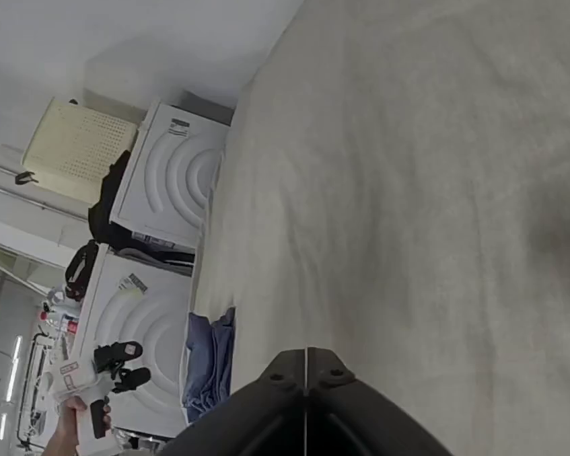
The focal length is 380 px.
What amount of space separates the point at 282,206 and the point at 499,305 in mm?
431

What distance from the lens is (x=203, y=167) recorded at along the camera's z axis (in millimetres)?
1451

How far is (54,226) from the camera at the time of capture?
1.99 metres

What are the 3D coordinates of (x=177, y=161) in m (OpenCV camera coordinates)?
(-0.412, -0.249, 1.414)

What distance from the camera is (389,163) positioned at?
1.149 feet

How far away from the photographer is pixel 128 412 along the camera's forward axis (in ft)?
3.53

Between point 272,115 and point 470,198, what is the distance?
64.8cm

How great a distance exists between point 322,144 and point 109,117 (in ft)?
4.84

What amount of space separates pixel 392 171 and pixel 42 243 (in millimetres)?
2212

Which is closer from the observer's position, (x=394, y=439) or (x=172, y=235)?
(x=394, y=439)

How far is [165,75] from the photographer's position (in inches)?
58.71

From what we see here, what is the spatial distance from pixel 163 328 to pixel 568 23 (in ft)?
4.21

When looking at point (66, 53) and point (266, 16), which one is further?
point (66, 53)

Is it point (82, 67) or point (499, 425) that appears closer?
point (499, 425)

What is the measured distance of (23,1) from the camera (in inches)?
44.06

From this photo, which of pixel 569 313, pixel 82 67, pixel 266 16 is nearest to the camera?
pixel 569 313

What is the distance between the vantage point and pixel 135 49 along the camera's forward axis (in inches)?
53.76

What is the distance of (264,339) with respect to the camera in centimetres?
54.4

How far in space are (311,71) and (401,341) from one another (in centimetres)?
53.1

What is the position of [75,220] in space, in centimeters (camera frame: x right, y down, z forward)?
(-123.4, -2.0, 203.9)

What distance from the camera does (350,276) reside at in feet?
1.22

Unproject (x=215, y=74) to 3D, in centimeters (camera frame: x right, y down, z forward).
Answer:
(-28.9, -62.3, 146.0)

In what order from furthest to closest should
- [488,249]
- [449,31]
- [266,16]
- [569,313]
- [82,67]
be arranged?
1. [82,67]
2. [266,16]
3. [449,31]
4. [488,249]
5. [569,313]
